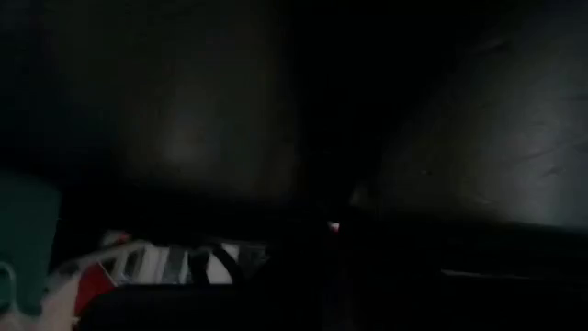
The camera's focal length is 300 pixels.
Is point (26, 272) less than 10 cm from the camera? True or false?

False

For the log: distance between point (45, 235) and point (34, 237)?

~5 mm

